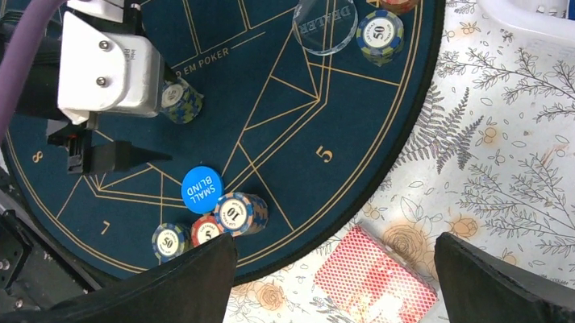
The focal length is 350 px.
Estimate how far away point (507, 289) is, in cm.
8.6
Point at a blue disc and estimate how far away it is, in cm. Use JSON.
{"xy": [201, 185], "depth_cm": 36.4}
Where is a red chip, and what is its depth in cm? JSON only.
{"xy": [206, 223], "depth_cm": 34.9}
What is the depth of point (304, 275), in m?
0.341
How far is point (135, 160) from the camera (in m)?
0.285
